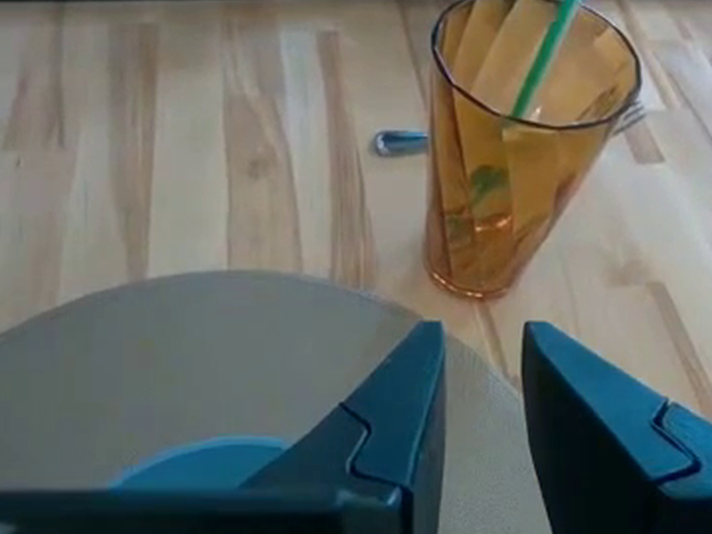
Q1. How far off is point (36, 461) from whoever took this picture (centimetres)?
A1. About 32.4 centimetres

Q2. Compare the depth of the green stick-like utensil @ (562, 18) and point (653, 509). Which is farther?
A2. The green stick-like utensil @ (562, 18)

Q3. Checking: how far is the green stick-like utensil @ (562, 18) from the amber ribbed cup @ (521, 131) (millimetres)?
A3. About 67 millimetres

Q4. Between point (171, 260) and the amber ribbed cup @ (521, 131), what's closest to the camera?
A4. The amber ribbed cup @ (521, 131)

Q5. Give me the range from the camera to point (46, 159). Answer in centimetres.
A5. About 42.7 centimetres

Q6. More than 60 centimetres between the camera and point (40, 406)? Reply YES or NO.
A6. NO

